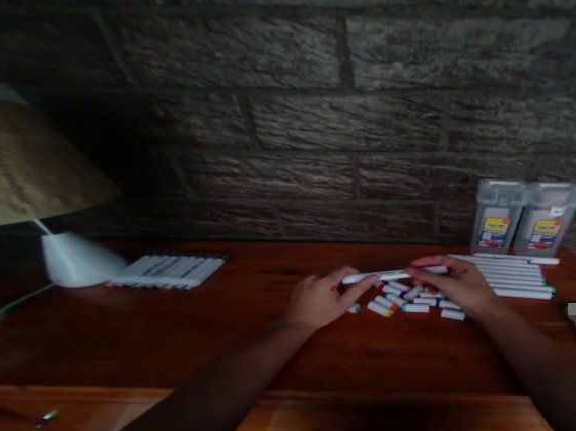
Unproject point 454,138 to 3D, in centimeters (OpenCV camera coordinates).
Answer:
(25.5, -16.8, 50.1)

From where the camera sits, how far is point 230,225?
0.74 metres

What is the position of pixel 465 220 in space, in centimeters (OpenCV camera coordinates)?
(32.0, 0.3, 55.7)

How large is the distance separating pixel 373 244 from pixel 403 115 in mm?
306

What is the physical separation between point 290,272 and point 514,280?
36.6cm

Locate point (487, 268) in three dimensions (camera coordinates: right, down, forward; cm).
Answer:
(31.5, 10.7, 45.8)

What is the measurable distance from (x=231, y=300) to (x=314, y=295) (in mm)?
163

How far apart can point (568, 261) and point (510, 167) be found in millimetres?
244

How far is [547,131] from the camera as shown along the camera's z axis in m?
0.44

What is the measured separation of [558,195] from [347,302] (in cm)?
38.5

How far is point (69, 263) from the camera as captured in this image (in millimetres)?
619

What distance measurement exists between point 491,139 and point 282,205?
15.56 inches

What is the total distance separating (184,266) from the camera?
61.7cm

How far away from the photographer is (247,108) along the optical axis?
1.952ft

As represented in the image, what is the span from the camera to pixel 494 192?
0.45 metres

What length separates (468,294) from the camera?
0.33m

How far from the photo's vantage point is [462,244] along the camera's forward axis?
57.5cm

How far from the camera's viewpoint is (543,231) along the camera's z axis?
441 millimetres
